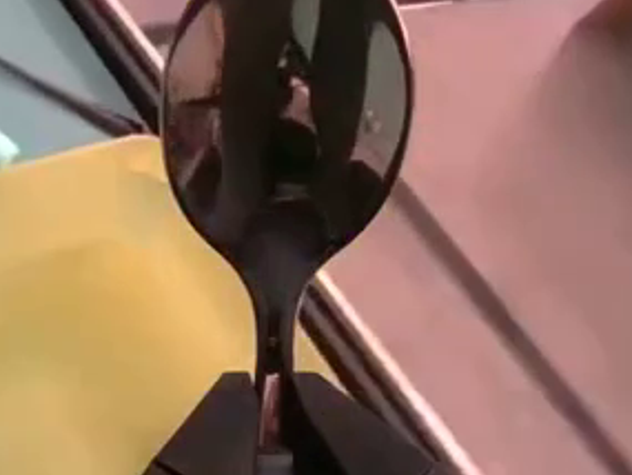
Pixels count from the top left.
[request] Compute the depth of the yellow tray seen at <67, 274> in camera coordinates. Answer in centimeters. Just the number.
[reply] 36.1
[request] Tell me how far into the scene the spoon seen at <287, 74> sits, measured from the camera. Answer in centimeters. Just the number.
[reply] 11.3
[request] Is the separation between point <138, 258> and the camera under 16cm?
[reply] no
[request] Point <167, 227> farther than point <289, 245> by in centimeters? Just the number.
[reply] 27.4
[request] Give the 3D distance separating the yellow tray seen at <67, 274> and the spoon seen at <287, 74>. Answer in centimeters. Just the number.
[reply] 28.0
